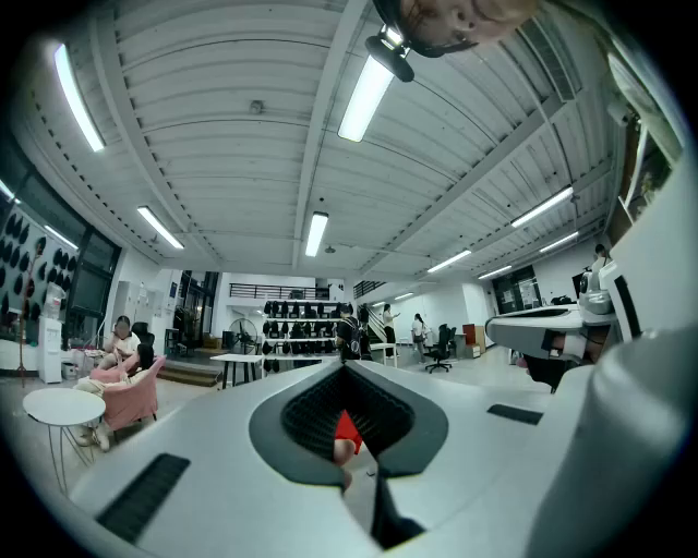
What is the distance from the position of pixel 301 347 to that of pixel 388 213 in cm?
318.2

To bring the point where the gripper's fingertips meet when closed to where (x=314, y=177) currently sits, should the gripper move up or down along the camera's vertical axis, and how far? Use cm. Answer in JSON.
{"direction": "up", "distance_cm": 127.0}

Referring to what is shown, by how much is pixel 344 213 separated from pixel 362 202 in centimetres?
35.3

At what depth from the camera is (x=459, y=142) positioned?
122.8cm

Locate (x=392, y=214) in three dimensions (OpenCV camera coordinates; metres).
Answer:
(0.751, -1.042, 2.486)

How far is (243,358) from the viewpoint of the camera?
2.22 m

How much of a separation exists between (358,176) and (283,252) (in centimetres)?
242.6

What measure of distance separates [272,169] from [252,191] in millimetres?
472

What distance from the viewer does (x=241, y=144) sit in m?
1.21

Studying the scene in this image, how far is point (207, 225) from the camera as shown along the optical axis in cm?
229.7

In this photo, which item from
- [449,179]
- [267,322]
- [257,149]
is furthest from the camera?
[267,322]

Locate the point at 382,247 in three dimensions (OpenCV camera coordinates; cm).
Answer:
(82.2, -68.6, 357.5)

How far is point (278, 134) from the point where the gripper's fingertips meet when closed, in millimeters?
1911

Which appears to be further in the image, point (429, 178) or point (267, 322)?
point (267, 322)

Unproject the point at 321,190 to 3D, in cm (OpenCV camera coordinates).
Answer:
(-31.6, -115.4, 197.0)

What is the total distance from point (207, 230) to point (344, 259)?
10.061ft

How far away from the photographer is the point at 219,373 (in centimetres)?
279.7

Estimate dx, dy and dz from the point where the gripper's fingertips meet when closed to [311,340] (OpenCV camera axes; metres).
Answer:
(-0.744, 1.291, 3.261)

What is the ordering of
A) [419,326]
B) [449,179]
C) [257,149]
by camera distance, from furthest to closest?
[419,326], [449,179], [257,149]

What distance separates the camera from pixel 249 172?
61.23 inches

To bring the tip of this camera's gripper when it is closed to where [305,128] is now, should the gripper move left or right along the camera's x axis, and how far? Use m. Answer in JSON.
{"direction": "left", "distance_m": 0.374}

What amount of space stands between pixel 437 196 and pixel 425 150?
0.84 m

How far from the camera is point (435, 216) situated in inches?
87.53

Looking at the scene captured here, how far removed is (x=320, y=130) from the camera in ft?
3.59

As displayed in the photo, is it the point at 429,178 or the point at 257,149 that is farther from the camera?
the point at 429,178

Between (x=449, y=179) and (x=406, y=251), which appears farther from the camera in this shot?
(x=406, y=251)

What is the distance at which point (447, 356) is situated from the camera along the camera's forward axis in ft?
10.67
